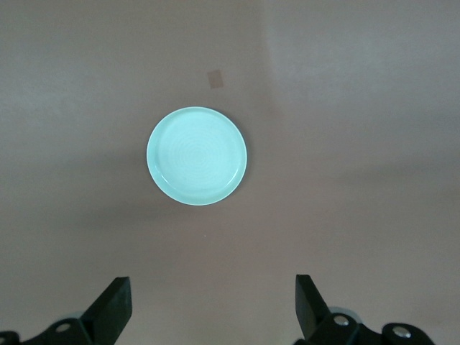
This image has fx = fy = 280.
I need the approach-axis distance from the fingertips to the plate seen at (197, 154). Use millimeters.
370 mm
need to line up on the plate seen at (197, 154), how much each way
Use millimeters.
56 mm to the left, 69 mm up
